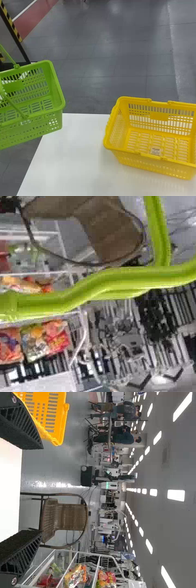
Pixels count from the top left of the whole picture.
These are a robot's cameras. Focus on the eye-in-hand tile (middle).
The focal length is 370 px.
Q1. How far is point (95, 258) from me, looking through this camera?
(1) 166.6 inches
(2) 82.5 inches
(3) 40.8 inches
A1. (1)

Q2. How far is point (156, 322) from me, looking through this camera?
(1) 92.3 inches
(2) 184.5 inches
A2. (2)

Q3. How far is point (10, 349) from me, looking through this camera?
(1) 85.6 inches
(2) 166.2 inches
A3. (1)

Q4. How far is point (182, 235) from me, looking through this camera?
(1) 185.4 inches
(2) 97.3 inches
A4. (1)

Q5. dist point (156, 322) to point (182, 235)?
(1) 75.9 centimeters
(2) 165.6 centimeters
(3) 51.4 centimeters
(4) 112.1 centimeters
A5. (4)

